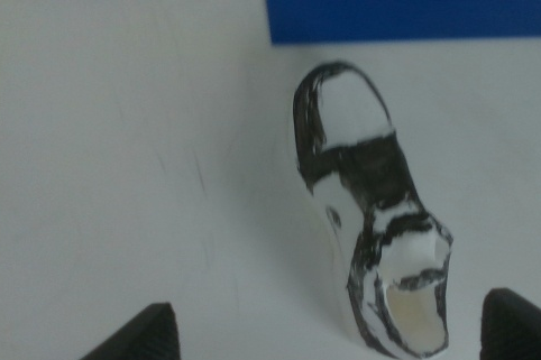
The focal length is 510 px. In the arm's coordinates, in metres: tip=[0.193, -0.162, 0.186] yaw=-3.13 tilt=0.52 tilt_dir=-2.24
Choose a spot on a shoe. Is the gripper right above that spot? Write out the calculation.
Shoe: at (393, 241)
Going straight down, the gripper lands at: (230, 265)
Gap right in the image ~ 0.063 m
Gap up in the image ~ 0.011 m
Image right, in the arm's axes = (cos(yaw), sin(yaw)) = (cos(-3.13), sin(-3.13)) = (-1.000, -0.012)
Image up, in the arm's axes = (-sin(yaw), cos(yaw)) = (0.012, -1.000)
Move = gap right * image right + gap up * image up = 0.063 * (-1.000, -0.012) + 0.011 * (0.012, -1.000) = (-0.063, -0.012) m
New position = tip + move = (0.193, -0.162) + (-0.063, -0.012) = (0.130, -0.174) m
Length of the move = sqrt((-0.063)**2 + (-0.012)**2) = 0.064 m
Lined up (within 0.02 m)? 0.064 >= 0.02, so no
